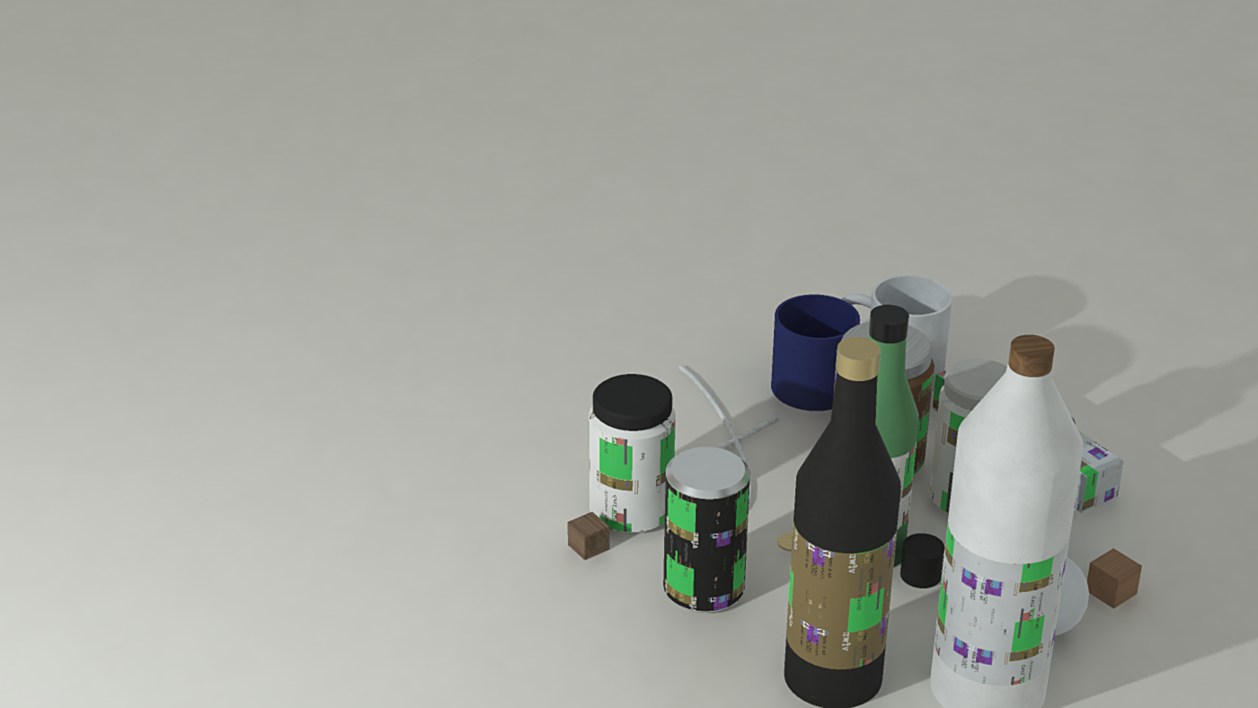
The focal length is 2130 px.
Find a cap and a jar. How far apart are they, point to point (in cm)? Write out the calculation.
Cap: pixel (922, 561), depth ~ 172.0 cm
Jar: pixel (630, 451), depth ~ 174.0 cm
Offset across the image ~ 25.1 cm
Depth offset = 174.0 - 172.0 = 2.0 cm
Total distance = sqrt(offset across the image**2 + depth offset**2) = sqrt(25.1**2 + 2.0**2) = 25.2 cm
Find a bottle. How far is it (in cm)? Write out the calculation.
Location: (843, 545)
Edge pixels: (793, 517), (897, 527)
Size in pixels = sqrt((897 - 793)**2 + (527 - 517)**2) = 104 px
Real size ~ 7.5 cm
Depth = focal length * real size / size in pixels = 2130 * 7.5 / 104 = 153.6 cm
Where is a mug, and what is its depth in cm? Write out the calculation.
Location: (809, 349)
Edge pixels: (788, 405), (824, 294)
Size in pixels = sqrt((824 - 788)**2 + (405 - 294)**2) = 117 px
Real size ~ 11.0 cm
Depth = focal length * real size / size in pixels = 2130 * 11.0 / 117 = 200.3 cm
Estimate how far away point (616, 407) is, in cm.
173.7
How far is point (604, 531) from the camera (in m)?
1.760
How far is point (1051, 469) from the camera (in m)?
1.476
